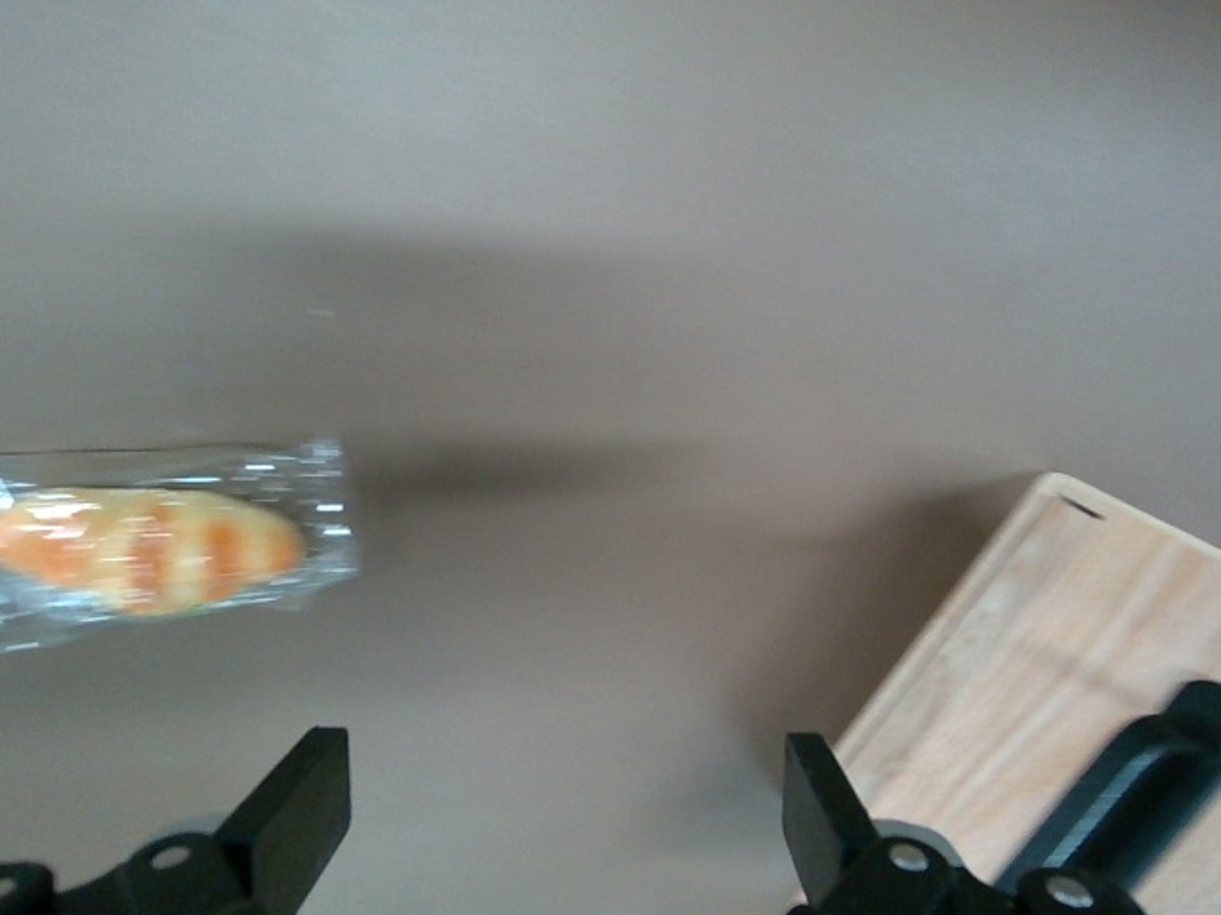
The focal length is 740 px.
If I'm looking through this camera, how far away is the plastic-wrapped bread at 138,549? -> ~37 centimetres
